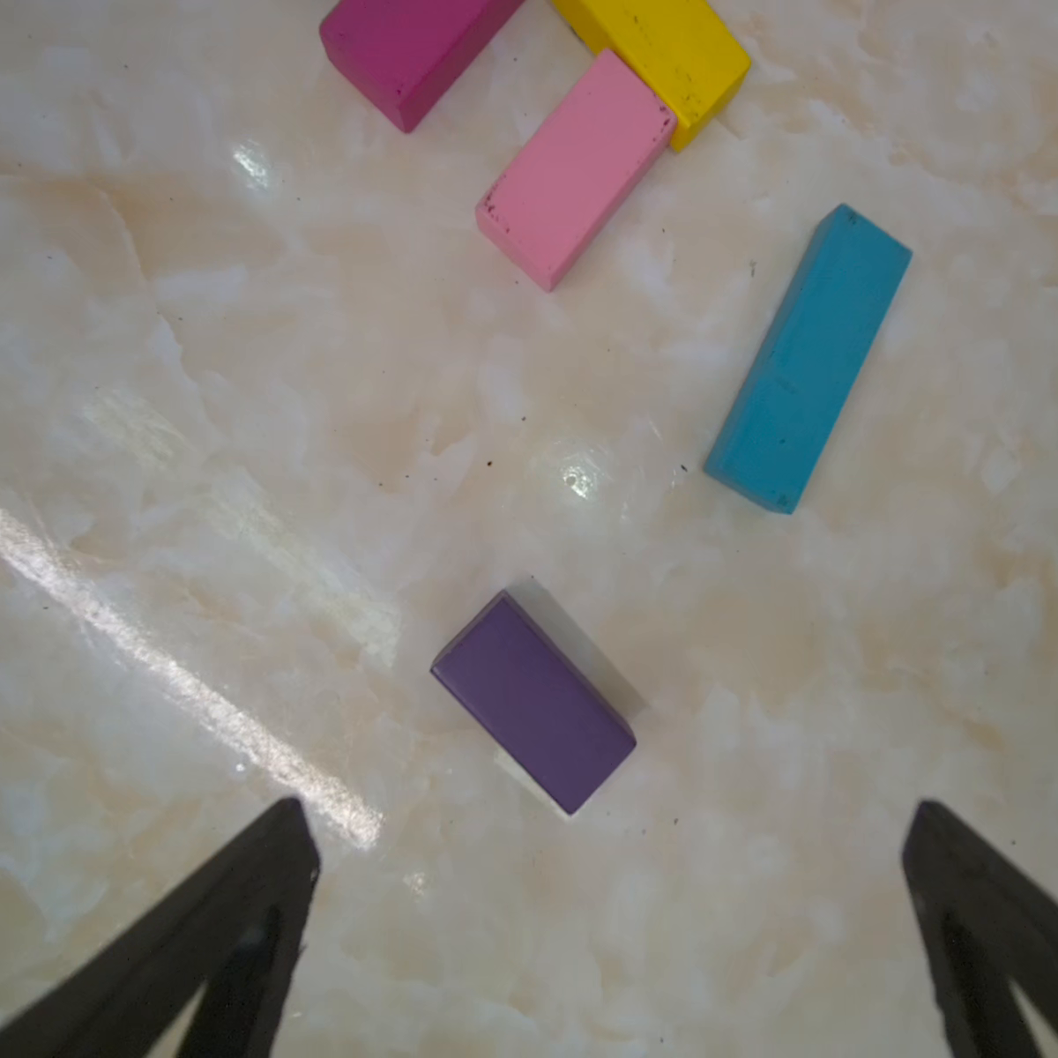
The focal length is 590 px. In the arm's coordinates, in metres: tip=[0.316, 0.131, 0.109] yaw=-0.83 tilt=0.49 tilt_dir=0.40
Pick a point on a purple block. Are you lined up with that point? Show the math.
Purple block: at (531, 699)
Spot straight below the gripper: (569, 691)
Offset right in the image ≈ -0.012 m
Offset up in the image ≈ -0.003 m
Image right, in the arm's axes = (cos(yaw), sin(yaw)) = (cos(-0.83), sin(-0.83)) = (0.675, -0.738)
Image up, in the arm's axes = (-sin(yaw), cos(yaw)) = (0.738, 0.675)
Move = offset right × image right + offset up × image up = -0.012 × (0.675, -0.738) + (-0.003) × (0.738, 0.675) = (-0.010, 0.007) m
Goal = tip + move = (0.316, 0.131) + (-0.010, 0.007) = (0.306, 0.138) m
Distance to move = √((-0.010)² + 0.007²) = 0.012 m
Lined up (within 0.02 m)? 0.012 < 0.02, so yes
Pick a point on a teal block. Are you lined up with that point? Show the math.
Teal block: at (808, 358)
Spot straight below the gripper: (569, 691)
Offset right in the image ≈ 0.076 m
Offset up in the image ≈ 0.098 m
Image right, in the arm's axes = (cos(yaw), sin(yaw)) = (cos(-0.83), sin(-0.83)) = (0.675, -0.738)
Image up, in the arm's axes = (-sin(yaw), cos(yaw)) = (0.738, 0.675)
Move = offset right × image right + offset up × image up = 0.076 × (0.675, -0.738) + 0.098 × (0.738, 0.675) = (0.124, 0.010) m
Goal = tip + move = (0.316, 0.131) + (0.124, 0.010) = (0.440, 0.141) m
Distance to move = √(0.124² + 0.010²) = 0.124 m
Lined up (within 0.02 m)? 0.124 ≥ 0.02, so no
